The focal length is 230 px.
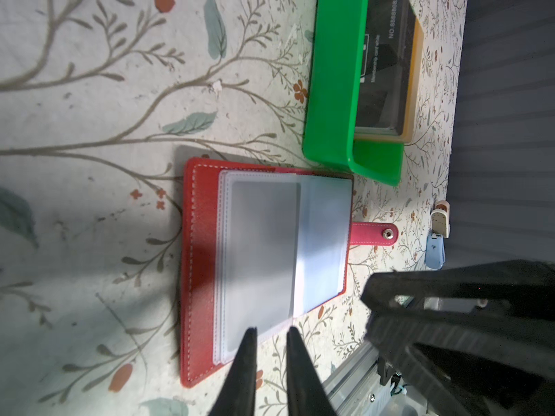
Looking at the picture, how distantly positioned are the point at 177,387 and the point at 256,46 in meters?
0.173

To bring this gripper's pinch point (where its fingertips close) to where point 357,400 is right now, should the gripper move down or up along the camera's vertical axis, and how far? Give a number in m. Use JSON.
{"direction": "down", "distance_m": 0.164}

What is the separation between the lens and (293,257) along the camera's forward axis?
0.513ft

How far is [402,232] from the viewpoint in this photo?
0.353 meters

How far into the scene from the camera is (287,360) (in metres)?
0.084

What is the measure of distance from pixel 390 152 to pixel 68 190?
0.212 meters

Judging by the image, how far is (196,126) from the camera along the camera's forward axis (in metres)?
0.110

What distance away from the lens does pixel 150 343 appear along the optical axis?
0.103 m

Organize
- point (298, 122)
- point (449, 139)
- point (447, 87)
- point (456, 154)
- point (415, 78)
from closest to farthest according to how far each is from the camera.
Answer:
point (298, 122)
point (415, 78)
point (447, 87)
point (449, 139)
point (456, 154)

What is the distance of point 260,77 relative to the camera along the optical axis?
0.135 m

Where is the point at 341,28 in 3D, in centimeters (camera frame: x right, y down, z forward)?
(3.9, -10.3, 14.5)

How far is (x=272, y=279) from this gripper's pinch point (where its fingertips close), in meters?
0.051

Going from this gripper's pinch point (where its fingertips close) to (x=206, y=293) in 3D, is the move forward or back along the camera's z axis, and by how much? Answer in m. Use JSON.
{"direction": "forward", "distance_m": 0.017}

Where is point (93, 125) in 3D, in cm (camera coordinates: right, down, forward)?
(-6.6, -2.8, 8.2)

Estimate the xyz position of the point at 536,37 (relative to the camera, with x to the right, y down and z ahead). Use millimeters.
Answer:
(526, -325, 492)

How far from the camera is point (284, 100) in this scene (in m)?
0.150

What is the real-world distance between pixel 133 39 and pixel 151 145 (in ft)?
0.123

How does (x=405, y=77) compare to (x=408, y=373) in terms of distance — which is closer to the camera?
(x=408, y=373)

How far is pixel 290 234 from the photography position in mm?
151

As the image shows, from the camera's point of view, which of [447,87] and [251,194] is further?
[447,87]

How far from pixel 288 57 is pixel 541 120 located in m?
0.636

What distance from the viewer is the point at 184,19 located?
10.2cm

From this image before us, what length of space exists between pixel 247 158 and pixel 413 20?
16.2 centimetres

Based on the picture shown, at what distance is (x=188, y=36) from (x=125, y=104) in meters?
0.042

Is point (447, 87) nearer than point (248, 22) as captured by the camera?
No

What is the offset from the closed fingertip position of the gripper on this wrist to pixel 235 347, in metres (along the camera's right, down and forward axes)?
(-0.020, 0.020, 0.033)

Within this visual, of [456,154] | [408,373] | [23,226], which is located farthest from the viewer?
[456,154]
